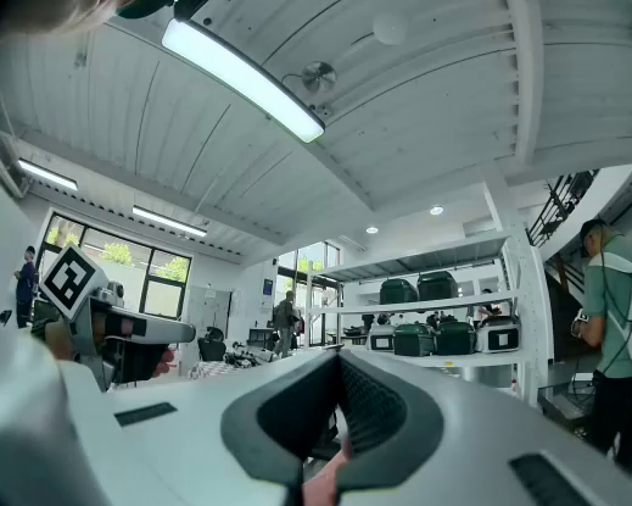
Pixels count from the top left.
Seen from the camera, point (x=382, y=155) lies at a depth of 1.65m.
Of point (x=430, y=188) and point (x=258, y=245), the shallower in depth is point (x=430, y=188).
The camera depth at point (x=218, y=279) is 4.35m.
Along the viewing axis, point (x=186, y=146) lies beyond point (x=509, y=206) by 0.53m.
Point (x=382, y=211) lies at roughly 2.19m from the camera.
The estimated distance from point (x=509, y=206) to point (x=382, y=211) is 1.40m.
